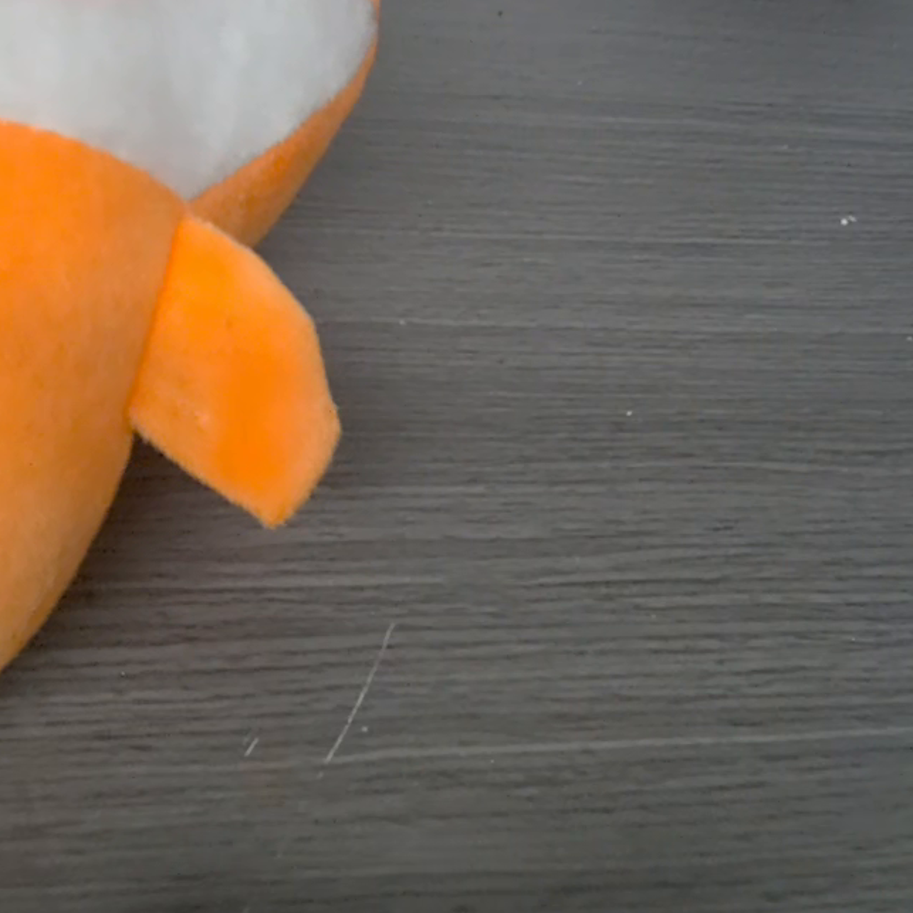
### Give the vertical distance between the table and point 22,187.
It's 2.7 inches up.

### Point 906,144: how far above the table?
It's 0.0 inches up.

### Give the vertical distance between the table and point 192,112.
It's 2.6 inches up.

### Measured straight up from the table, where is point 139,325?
It's 2.0 inches up.

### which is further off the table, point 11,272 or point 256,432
It's point 11,272.

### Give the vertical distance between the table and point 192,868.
Its height is 0.0 inches.

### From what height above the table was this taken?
It's 5.9 inches up.

